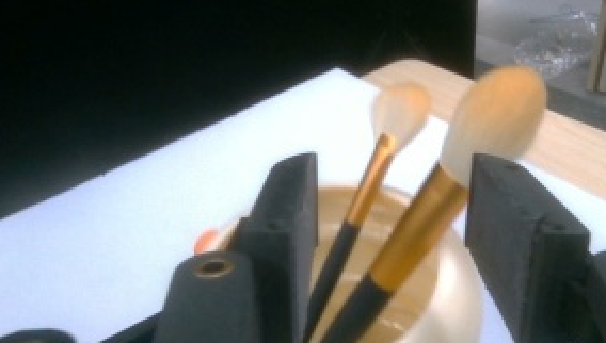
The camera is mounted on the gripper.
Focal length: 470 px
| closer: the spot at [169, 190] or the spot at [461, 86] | The spot at [169, 190]. |
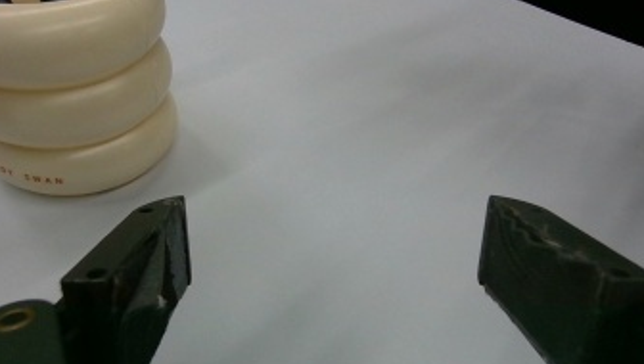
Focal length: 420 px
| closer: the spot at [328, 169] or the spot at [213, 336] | The spot at [213, 336]. |
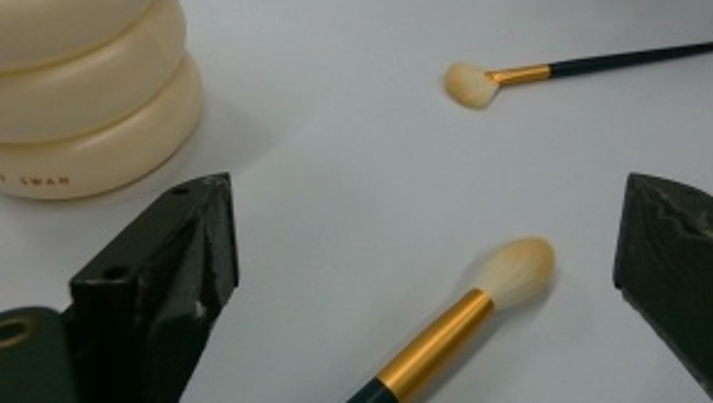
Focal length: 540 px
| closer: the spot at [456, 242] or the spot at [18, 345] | The spot at [18, 345]. |
